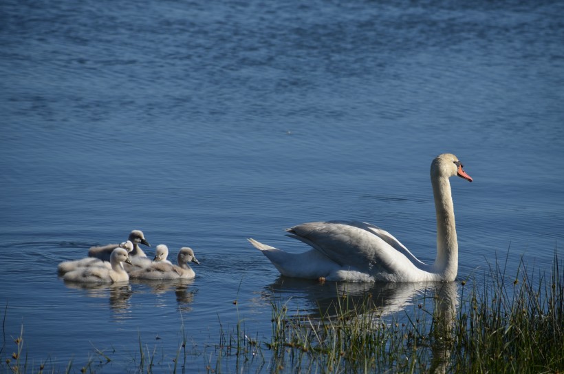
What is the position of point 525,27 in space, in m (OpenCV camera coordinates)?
(5.98, -3.90, 48.00)

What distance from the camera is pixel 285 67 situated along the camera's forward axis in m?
38.6

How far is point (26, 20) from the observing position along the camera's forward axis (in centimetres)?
4384

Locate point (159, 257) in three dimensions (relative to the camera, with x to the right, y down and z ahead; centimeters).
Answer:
(-121, 70, 1939)

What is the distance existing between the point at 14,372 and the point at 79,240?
27.6 feet

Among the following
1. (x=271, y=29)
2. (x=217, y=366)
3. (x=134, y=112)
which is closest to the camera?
(x=217, y=366)

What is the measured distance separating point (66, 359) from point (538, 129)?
767 inches

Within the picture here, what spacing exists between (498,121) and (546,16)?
1734 cm

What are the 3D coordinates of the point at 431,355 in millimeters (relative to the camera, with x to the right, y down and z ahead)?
(1126, 1268, 14719)

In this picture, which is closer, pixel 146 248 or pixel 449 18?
pixel 146 248

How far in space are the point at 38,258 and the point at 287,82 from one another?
1739 centimetres

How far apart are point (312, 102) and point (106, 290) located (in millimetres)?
16729

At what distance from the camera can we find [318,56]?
4069 centimetres

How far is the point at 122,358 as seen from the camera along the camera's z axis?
14102mm

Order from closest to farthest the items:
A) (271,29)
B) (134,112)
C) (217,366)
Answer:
(217,366) < (134,112) < (271,29)

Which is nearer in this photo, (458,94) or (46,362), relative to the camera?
(46,362)

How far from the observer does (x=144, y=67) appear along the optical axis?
38.1 metres

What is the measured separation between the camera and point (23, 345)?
14695 millimetres

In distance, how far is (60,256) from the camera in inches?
792

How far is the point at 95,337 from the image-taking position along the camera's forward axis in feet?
49.6

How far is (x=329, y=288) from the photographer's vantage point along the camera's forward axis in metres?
19.2

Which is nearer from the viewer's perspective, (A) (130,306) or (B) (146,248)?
(A) (130,306)

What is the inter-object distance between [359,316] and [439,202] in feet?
12.3
